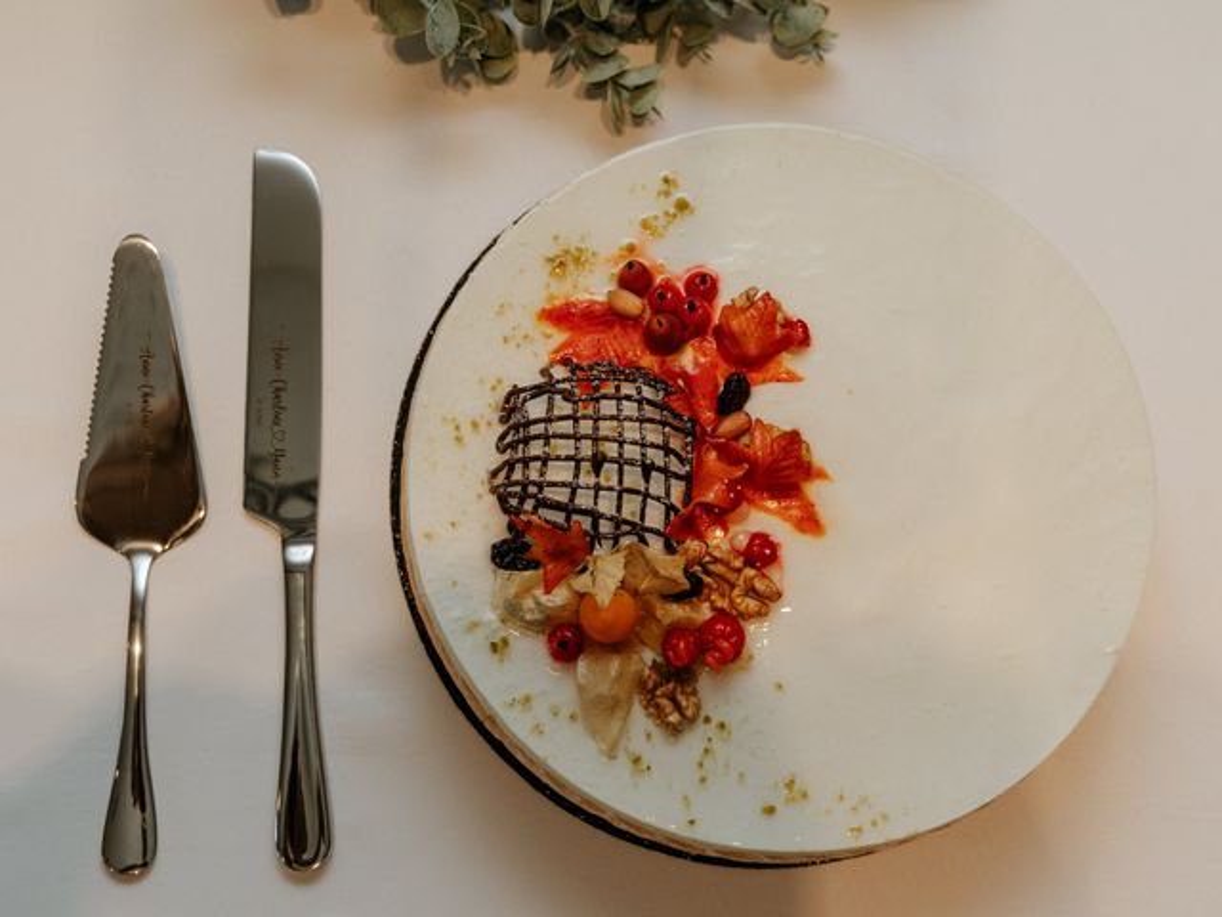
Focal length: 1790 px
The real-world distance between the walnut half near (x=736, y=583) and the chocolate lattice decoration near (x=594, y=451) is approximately 7.9 cm.
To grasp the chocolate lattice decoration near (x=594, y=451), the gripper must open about 8.0 cm.
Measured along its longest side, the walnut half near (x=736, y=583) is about 3.5 cm.
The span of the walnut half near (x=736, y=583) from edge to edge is 2.2 cm.
